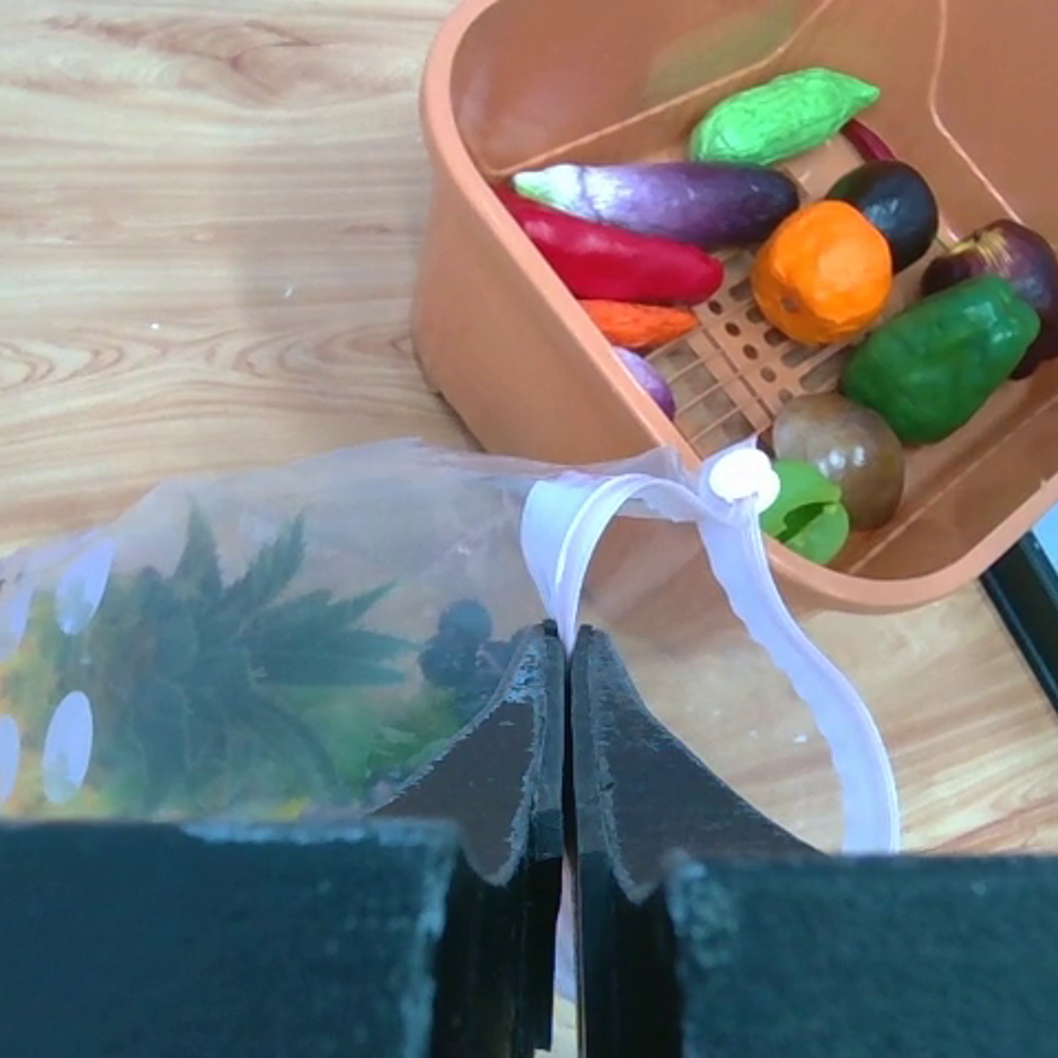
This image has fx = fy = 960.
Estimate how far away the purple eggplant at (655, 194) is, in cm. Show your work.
True span ≈ 3.7 cm
Edge pixels: (653, 234), (657, 163)
Apparent span = √((657 − 653)² + (234 − 163)²) = 71 px
Depth = focal length × true span / apparent span = 960 × 3.7 / 71 = 50.0 cm
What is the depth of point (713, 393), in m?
0.506
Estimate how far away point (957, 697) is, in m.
0.511
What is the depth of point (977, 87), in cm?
54.1
